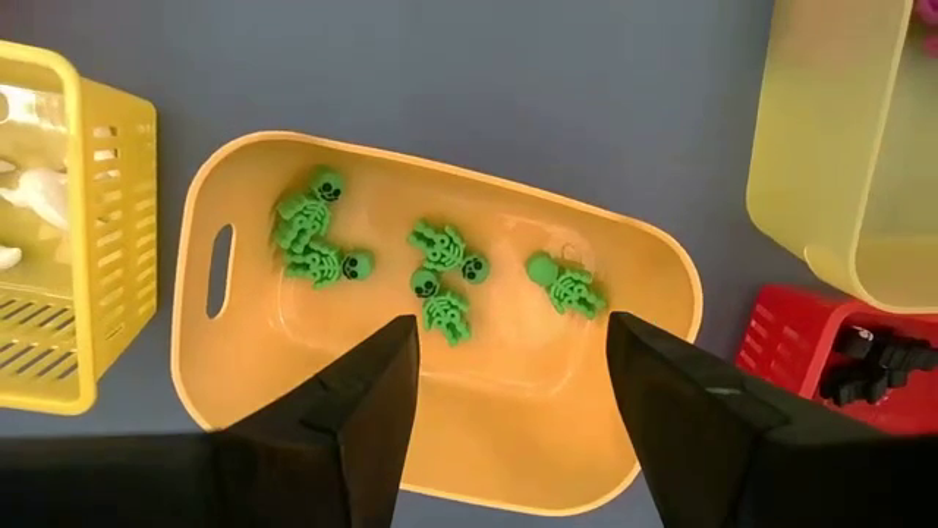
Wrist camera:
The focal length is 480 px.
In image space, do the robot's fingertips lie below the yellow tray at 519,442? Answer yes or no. No.
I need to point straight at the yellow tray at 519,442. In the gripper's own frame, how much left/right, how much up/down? The gripper should go 0.9 cm right and 7.3 cm down.
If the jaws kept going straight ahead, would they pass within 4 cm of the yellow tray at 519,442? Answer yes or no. no
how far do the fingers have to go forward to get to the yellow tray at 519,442 5.1 cm ahead.
